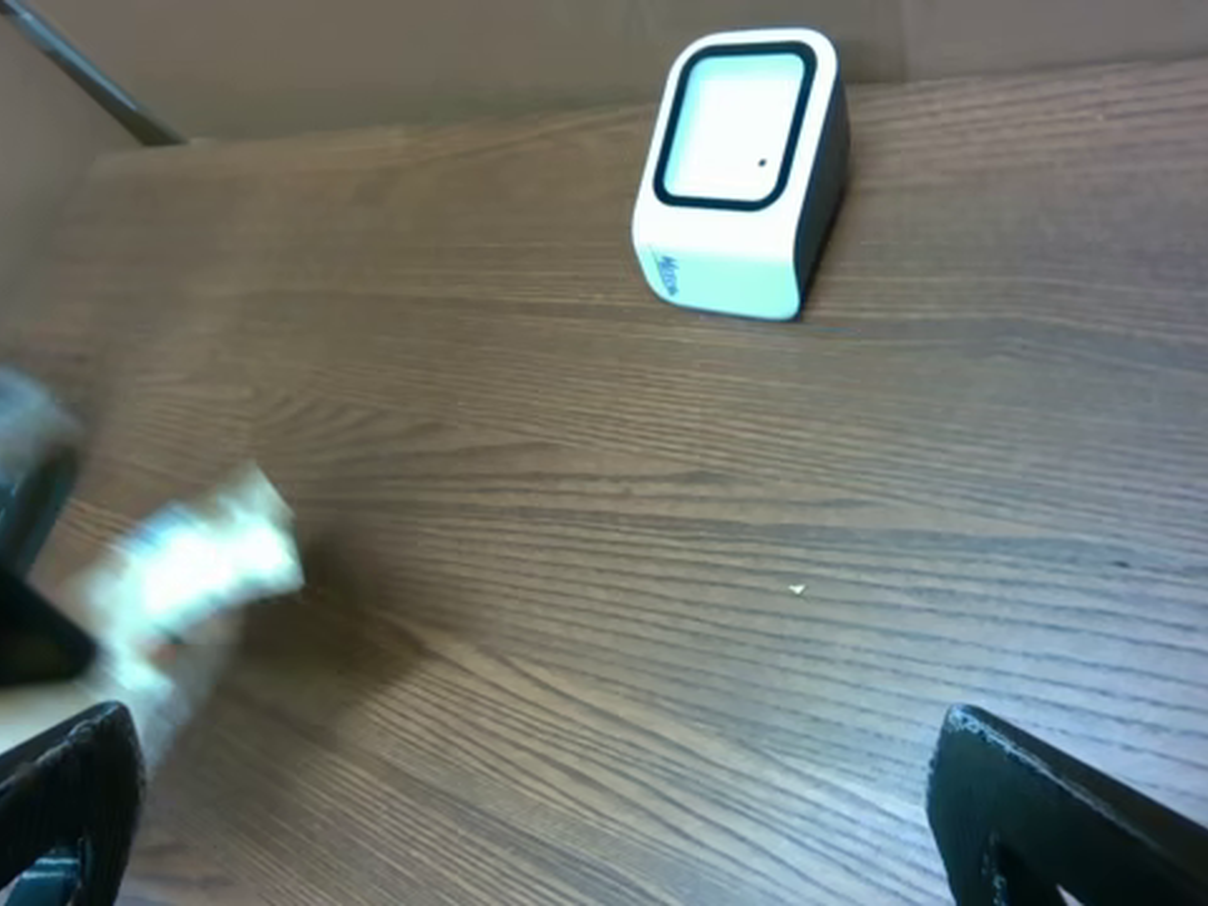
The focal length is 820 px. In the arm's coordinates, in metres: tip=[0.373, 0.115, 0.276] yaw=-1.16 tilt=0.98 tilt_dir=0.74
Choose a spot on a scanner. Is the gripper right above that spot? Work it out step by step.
Scanner: pixel (743, 172)
Spot straight below the gripper: (841, 838)
Error right in the image ≈ 0.009 m, after correcting for the viewing angle (in raw pixels, the point is left of the landing spot)
Error up in the image ≈ 0.295 m
Image right, in the arm's axes = (cos(yaw), sin(yaw)) = (cos(-1.16), sin(-1.16)) = (0.399, -0.917)
Image up, in the arm's axes = (-sin(yaw), cos(yaw)) = (0.917, 0.399)
Move = error right × image right + error up × image up = 0.009 × (0.399, -0.917) + 0.295 × (0.917, 0.399) = (0.274, 0.109) m
New position = tip + move = (0.373, 0.115) + (0.274, 0.109) = (0.647, 0.224) m
Distance to move = √(0.274² + 0.109²) = 0.295 m
Lined up (within 0.02 m)? 0.295 ≥ 0.02, so no
